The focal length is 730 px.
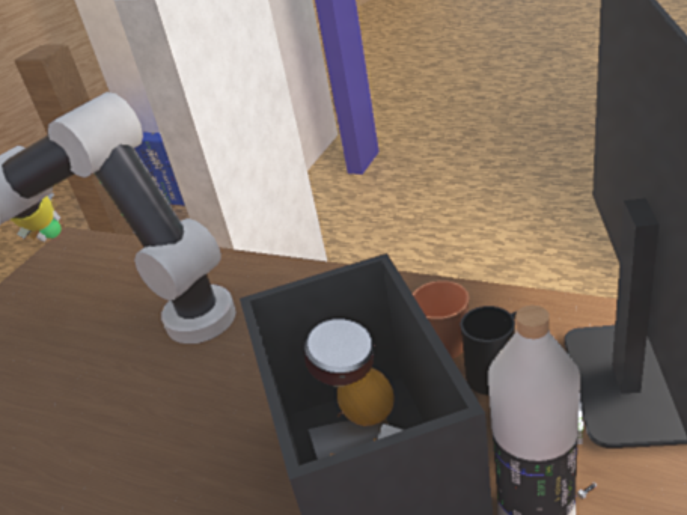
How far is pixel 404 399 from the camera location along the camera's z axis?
3.392ft

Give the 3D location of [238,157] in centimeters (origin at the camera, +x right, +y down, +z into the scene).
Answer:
(-30.4, -29.0, 212.1)

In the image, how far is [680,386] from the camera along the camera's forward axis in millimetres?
791

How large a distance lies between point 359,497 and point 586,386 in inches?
16.24

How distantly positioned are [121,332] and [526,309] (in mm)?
815

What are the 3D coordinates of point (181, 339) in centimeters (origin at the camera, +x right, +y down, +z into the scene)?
(-26.9, 13.6, 121.1)

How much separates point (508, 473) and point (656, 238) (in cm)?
30.9

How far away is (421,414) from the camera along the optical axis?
1.001m

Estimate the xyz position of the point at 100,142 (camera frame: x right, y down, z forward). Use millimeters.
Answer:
(-356, -168, 1072)

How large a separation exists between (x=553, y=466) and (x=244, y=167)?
1.575m

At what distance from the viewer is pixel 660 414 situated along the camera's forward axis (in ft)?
3.056

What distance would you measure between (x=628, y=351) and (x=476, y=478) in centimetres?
29.3

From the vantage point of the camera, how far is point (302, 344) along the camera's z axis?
3.223 ft

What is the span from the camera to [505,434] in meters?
0.736

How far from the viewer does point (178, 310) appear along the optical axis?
1.212 m

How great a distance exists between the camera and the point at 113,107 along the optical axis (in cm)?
109.4

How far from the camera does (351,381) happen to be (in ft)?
2.893
